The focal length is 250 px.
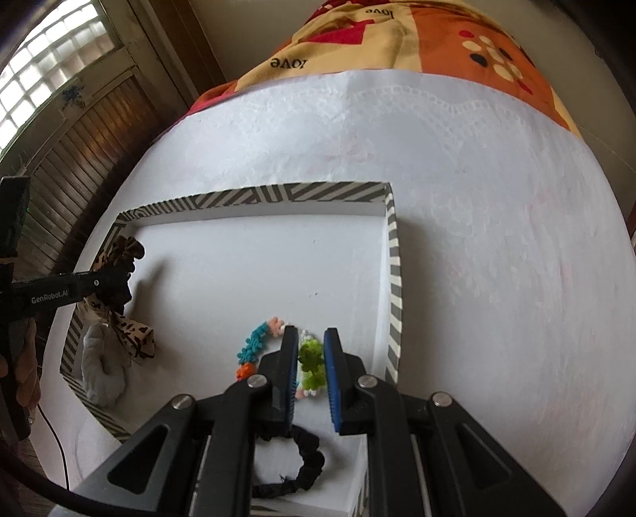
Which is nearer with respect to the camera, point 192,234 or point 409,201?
point 409,201

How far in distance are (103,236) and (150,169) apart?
14.0cm

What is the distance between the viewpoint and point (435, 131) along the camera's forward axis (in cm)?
17.8

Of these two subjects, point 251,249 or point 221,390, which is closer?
point 221,390

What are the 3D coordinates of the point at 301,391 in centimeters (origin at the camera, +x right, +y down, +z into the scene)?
(-0.3, 7.4, 13.7)

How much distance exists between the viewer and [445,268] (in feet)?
0.518

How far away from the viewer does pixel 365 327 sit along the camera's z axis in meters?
0.152

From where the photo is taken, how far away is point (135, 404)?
0.156 m

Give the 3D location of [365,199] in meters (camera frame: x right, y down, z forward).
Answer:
(0.045, -0.056, 0.177)

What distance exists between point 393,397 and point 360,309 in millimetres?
96

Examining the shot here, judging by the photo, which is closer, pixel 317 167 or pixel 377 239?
pixel 377 239

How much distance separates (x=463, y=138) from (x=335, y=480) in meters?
0.291

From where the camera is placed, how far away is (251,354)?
0.155 m

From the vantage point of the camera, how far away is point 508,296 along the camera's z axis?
0.133 meters

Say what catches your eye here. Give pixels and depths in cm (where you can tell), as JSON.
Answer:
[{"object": "tray", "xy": [392, 254], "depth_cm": 14.2}, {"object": "beaded bracelet", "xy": [254, 344]}, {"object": "black scrunchie", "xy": [306, 465], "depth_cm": 10.3}]

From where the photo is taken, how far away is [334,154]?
8.15 inches

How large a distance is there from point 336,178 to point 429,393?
184 millimetres

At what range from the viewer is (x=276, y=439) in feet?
0.416
